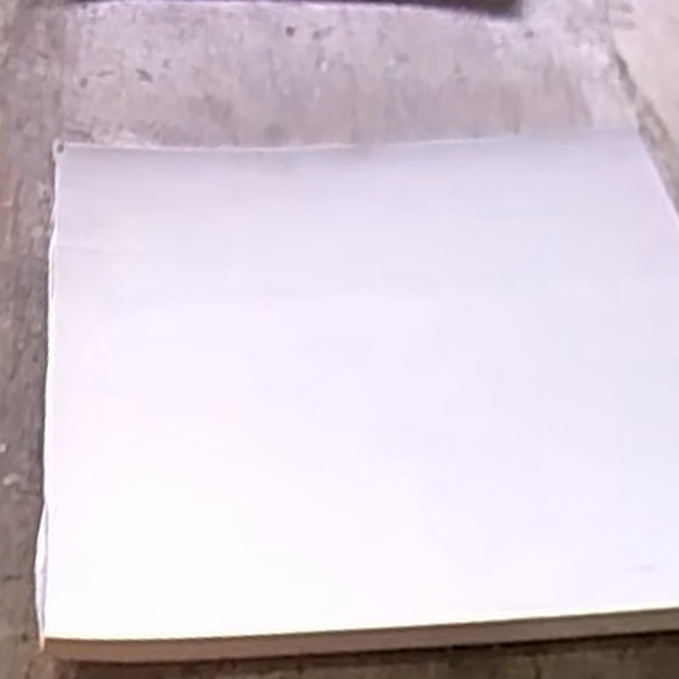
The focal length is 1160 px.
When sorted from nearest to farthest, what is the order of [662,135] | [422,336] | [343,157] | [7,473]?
[7,473], [422,336], [343,157], [662,135]

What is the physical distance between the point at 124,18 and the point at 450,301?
0.858 feet

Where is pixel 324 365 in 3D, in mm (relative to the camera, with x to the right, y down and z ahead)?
(-6, 10, 451)

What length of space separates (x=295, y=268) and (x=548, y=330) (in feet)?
0.335

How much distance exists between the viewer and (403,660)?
0.385 m

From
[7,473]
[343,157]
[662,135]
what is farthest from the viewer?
[662,135]

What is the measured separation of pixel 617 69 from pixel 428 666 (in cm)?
36.5

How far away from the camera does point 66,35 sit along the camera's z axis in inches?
23.22

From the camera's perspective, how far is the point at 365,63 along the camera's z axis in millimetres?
598

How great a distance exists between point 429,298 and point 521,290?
0.036 metres

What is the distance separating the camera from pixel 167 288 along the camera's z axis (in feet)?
1.514

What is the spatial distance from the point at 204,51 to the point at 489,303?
0.736 ft

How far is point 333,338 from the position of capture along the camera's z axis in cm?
45.8

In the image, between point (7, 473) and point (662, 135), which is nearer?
point (7, 473)

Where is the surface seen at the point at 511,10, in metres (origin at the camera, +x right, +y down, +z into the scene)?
(0.096, -0.186, 0.656)

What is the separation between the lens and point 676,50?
0.653 m

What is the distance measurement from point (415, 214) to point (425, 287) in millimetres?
37

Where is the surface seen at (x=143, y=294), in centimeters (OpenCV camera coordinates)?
(-7.8, -1.8, 45.8)

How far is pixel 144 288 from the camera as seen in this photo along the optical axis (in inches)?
18.09

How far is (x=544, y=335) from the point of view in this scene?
0.455m

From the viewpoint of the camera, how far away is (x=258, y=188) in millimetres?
501

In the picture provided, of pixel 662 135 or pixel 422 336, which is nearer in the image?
pixel 422 336

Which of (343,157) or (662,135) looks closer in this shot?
(343,157)
